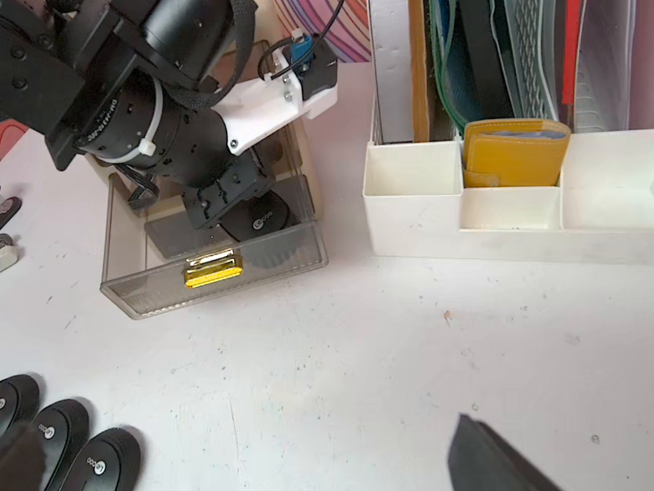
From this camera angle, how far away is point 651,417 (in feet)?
1.259

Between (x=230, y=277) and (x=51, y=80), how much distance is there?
0.211m

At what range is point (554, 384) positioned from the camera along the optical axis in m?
0.403

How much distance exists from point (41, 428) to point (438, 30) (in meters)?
0.502

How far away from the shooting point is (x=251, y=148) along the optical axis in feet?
1.058

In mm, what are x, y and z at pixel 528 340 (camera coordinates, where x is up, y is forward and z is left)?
(-73, 425, -167)

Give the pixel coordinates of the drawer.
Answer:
(148,290)

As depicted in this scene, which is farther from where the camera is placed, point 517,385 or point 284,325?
point 284,325

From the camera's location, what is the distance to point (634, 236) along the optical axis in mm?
424

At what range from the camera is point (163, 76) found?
0.764 ft

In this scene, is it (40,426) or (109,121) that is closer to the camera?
(109,121)

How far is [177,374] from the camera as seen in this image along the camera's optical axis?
44.7 centimetres

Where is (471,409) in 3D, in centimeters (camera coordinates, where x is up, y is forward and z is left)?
(-12.2, 40.0, -11.2)

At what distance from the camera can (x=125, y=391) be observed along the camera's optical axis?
445 millimetres

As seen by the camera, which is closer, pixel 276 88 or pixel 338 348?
pixel 276 88

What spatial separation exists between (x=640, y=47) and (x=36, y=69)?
0.431 meters

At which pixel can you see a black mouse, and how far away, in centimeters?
(259, 219), 38.2 centimeters

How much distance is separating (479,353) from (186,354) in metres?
0.284

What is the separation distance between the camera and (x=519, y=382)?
1.334 ft
